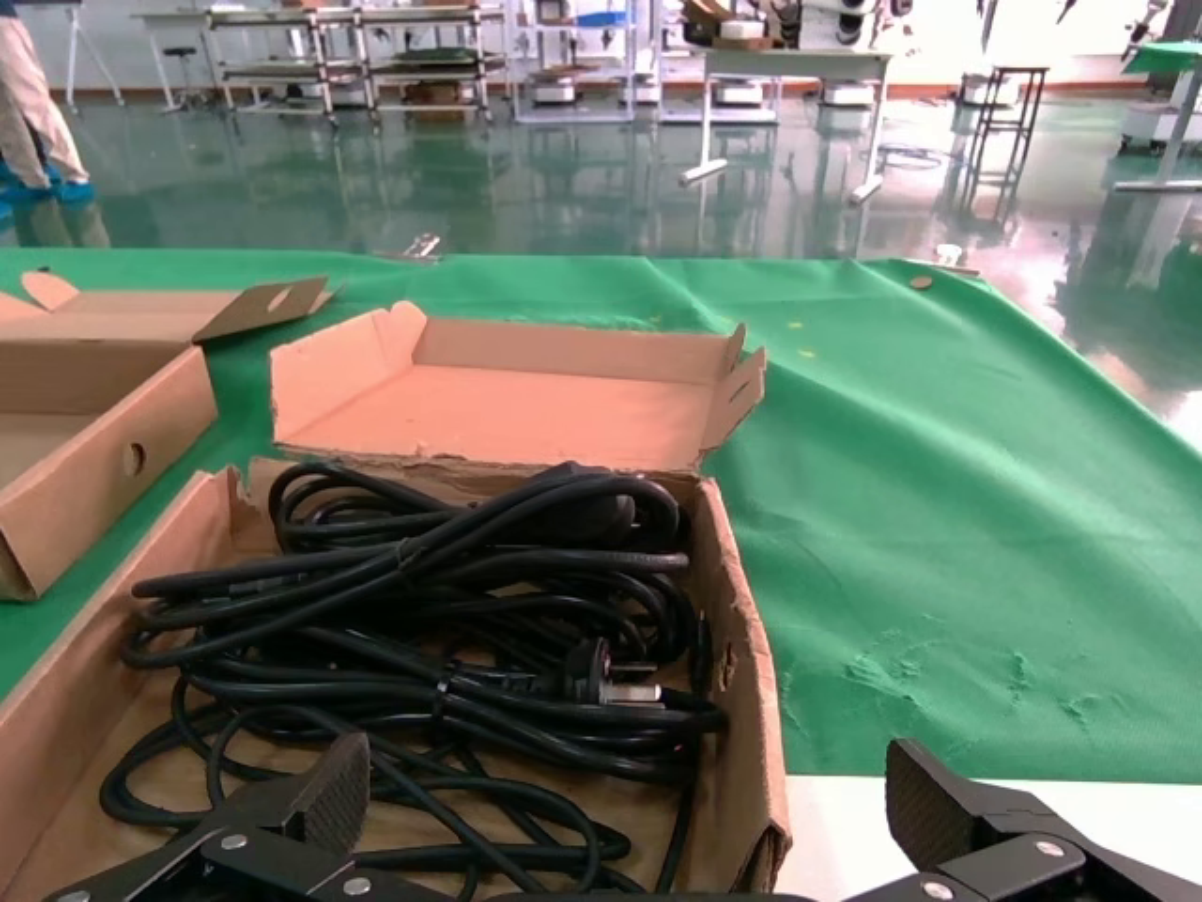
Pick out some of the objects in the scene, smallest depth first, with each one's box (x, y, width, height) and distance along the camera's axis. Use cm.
1. white workbench: [776, 776, 426, 126], 24.1 cm
2. black power cable: [101, 464, 624, 436], 30.3 cm
3. brown cardboard box: [0, 304, 791, 598], 46.0 cm
4. brown cardboard box: [0, 272, 329, 327], 47.6 cm
5. white workbench: [680, 49, 212, 154], 286.2 cm
6. black metal stool: [969, 66, 81, 107], 413.7 cm
7. metal rack: [652, 0, 131, 124], 435.6 cm
8. metal rack: [361, 4, 148, 118], 455.0 cm
9. metal rack: [505, 0, 132, 124], 472.2 cm
10. brown cardboard box: [404, 81, 67, 41], 479.8 cm
11. metal rack: [207, 8, 167, 120], 482.9 cm

